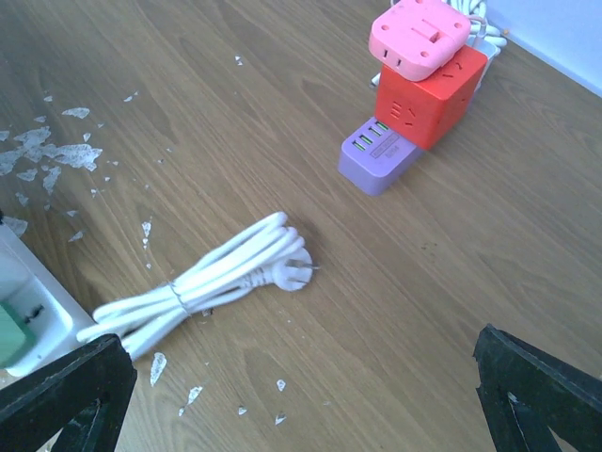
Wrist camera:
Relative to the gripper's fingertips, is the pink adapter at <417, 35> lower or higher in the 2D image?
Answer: higher
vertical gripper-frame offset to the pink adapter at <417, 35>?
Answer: up 80 millimeters
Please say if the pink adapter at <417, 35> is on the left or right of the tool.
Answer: right
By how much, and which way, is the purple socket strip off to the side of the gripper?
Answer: right 63 millimeters
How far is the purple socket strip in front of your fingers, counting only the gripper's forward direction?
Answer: approximately 236 millimeters
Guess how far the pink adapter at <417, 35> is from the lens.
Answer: approximately 261 millimeters
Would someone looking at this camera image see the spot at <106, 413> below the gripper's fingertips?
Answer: yes
